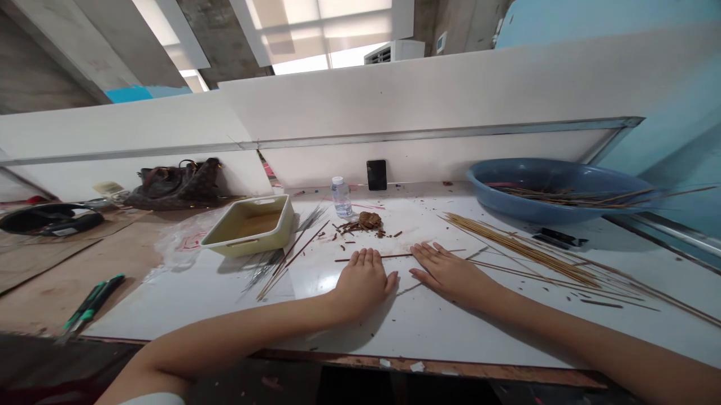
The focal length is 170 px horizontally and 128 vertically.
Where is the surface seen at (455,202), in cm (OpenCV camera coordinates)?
(34.2, -0.2, 64.2)

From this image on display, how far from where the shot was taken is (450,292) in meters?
0.319

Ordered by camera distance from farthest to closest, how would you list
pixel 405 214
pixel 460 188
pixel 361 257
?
1. pixel 460 188
2. pixel 405 214
3. pixel 361 257

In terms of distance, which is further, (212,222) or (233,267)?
(212,222)

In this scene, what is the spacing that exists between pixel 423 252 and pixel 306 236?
1.076ft

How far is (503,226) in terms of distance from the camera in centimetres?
51.2

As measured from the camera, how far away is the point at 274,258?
455mm

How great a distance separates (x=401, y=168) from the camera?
74.2 cm

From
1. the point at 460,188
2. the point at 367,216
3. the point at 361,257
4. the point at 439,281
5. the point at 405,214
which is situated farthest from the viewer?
the point at 460,188

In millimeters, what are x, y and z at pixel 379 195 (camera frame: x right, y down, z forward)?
(77, -39, 719)

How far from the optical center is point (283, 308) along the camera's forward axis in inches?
10.27

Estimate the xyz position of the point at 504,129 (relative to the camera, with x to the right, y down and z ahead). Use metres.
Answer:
(0.460, -0.311, 0.569)

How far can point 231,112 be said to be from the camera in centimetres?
56.1

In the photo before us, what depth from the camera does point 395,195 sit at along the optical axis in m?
0.714

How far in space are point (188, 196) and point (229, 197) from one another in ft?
0.700

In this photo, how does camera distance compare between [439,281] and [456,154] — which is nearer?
[439,281]

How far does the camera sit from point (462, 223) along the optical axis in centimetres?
53.1

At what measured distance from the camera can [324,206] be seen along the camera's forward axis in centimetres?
67.4

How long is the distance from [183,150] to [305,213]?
2.009ft

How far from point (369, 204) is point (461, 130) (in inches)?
17.61

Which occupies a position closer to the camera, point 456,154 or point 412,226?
point 412,226

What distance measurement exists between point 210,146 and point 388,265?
84.2 cm

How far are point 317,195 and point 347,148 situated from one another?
0.297 m
